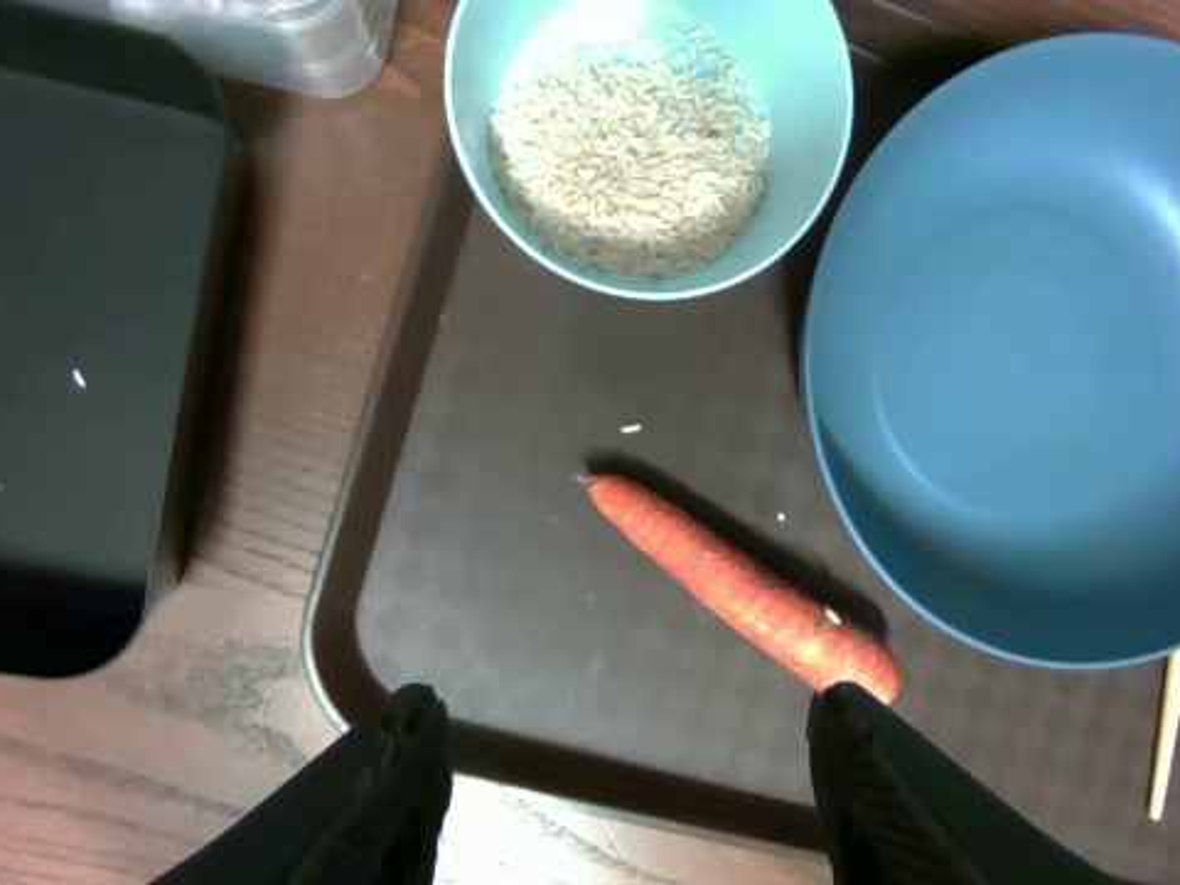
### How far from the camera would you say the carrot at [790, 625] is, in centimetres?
Roughly 26.9 cm.

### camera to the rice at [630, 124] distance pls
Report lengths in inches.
Roughly 10.3 in.

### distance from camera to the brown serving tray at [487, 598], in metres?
Roughly 0.281 m.

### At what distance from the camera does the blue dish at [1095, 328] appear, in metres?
Roughly 0.299 m.

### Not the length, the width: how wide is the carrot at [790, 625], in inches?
Roughly 0.9 in.

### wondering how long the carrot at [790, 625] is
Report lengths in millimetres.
Roughly 125 mm.

